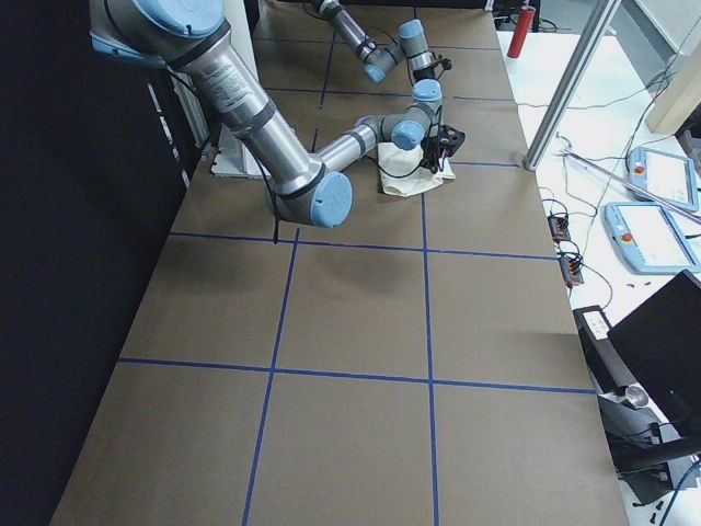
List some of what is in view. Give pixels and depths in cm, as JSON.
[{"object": "metal reach stick", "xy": [622, 179], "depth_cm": 153.0}, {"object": "black power adapter box", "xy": [609, 370], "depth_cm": 106.7}, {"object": "black laptop computer", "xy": [658, 343], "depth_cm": 87.6}, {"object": "red water bottle", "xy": [521, 30], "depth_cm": 195.3}, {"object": "aluminium frame post", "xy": [601, 19], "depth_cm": 101.9}]
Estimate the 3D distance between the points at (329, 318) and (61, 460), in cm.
69.3
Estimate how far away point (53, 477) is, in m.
0.90
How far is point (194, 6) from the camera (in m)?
0.55
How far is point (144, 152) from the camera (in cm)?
116.5
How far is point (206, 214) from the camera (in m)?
1.31
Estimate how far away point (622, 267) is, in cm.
132.0
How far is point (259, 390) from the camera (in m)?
0.99
